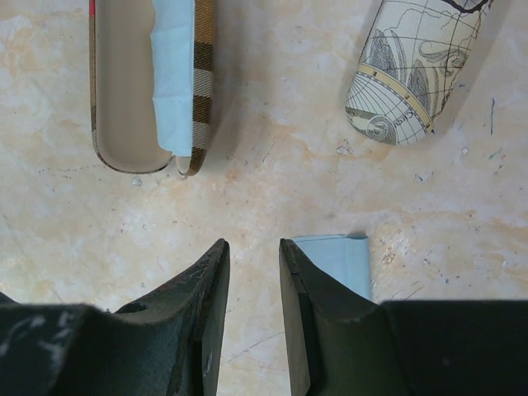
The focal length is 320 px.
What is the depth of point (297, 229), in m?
0.251
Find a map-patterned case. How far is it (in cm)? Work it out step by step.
Location: (421, 40)
Opposite edges: (366, 41), (455, 79)
Apparent size = √((455 - 366)² + (79 - 41)²) = 97 px
True size ≈ 5.9 cm
Depth = focal length · true size / apparent size = 320 · 5.9 / 97 = 19.5 cm
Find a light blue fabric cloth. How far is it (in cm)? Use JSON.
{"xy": [173, 32], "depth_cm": 23.6}
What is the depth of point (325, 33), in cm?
23.5
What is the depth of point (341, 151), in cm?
24.1
